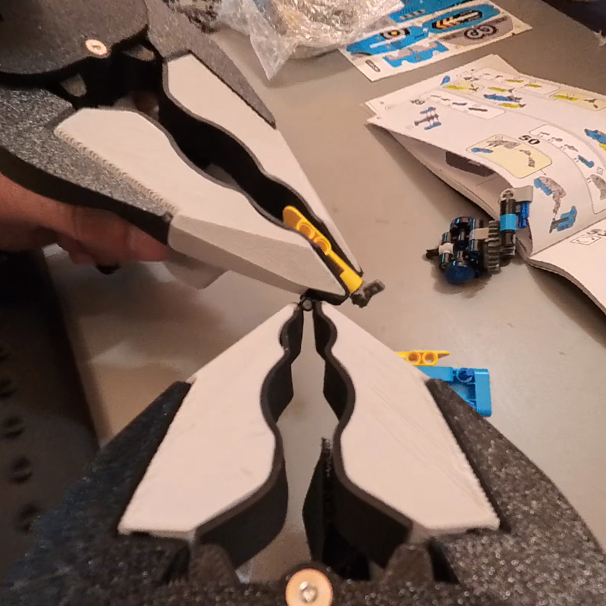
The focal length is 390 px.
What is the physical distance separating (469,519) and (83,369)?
0.214 m

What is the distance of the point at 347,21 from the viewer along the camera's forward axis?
0.346 m

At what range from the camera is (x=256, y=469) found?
70 mm

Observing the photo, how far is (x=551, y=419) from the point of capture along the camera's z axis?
0.181 metres

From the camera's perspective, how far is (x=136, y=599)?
0.048 m

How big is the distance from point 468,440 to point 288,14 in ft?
1.219

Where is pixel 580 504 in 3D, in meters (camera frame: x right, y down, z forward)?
(0.122, 0.088, 0.159)

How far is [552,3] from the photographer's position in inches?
15.71

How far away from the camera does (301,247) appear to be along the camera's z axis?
13.6cm

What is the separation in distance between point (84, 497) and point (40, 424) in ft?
0.458

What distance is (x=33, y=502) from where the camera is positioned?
0.513 ft

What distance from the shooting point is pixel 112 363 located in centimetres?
21.5

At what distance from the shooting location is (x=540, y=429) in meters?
0.179

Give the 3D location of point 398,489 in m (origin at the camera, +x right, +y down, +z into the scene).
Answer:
(0.017, 0.033, 0.066)

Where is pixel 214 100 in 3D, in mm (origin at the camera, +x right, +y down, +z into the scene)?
(-32, -72, 151)

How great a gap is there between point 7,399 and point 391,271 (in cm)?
21.0
